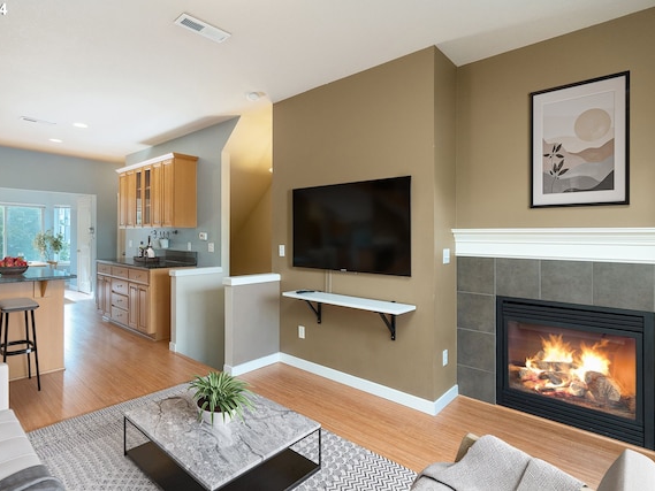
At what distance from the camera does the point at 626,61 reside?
8.06 feet

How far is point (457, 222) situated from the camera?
126 inches

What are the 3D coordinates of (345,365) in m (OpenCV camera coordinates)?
(0.16, 1.08, 3.44)

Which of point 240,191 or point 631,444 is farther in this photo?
point 240,191

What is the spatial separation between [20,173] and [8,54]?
4.06m

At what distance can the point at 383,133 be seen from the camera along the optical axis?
10.3 feet

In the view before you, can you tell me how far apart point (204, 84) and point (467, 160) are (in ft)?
8.07

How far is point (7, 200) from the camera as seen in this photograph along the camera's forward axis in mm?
7967

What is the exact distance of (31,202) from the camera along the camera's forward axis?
8383 millimetres

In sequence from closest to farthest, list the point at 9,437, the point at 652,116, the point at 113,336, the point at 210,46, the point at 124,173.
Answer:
the point at 9,437 → the point at 652,116 → the point at 210,46 → the point at 113,336 → the point at 124,173

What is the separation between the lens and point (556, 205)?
8.92 feet

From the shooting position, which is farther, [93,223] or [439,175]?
[93,223]

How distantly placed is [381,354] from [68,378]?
287cm

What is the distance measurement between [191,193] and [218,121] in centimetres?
106

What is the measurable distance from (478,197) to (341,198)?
3.70 feet

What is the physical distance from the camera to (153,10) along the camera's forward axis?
7.80ft

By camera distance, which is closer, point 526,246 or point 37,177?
point 526,246

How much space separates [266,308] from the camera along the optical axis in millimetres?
3890

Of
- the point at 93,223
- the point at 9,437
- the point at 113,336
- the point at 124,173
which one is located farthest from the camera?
the point at 93,223

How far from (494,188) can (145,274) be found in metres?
4.10

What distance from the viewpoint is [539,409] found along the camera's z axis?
2823mm

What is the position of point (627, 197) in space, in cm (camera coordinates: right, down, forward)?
(191, -31, 246)

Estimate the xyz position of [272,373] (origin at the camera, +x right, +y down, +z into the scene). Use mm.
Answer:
(-534, 1233, 3686)
